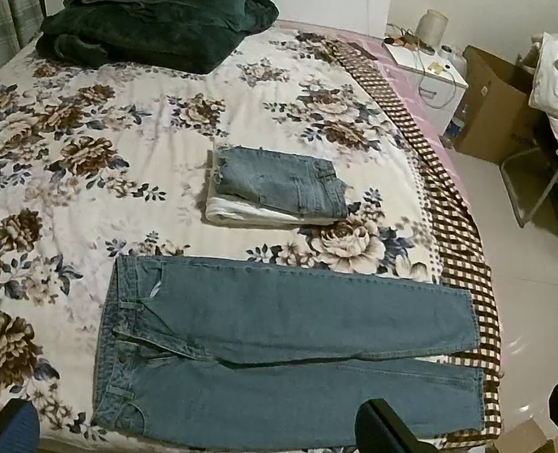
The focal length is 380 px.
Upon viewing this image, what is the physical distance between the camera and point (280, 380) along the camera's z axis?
98.9cm

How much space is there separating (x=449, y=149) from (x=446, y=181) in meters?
1.67

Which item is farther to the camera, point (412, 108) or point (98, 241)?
point (412, 108)

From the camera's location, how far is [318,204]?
1290 mm

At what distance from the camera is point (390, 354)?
1.08 metres

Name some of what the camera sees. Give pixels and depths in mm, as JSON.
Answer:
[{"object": "floral bed", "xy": [81, 147], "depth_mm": 1343}]

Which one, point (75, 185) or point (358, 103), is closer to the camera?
point (75, 185)

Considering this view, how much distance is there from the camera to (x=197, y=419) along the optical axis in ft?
2.89

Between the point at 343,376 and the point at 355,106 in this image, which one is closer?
the point at 343,376

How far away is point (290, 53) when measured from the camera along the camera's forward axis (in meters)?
2.11

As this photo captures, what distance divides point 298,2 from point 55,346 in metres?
2.52

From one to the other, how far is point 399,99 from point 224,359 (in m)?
1.68

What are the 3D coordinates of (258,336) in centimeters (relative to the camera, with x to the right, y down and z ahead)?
(-5.4, 30.7, 104.3)

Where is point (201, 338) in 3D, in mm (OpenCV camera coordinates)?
(-210, 308, 1004)

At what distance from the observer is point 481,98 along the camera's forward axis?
2.58 m

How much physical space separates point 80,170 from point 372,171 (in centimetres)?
113.5

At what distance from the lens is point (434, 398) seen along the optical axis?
102.6cm

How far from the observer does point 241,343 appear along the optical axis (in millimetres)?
1019
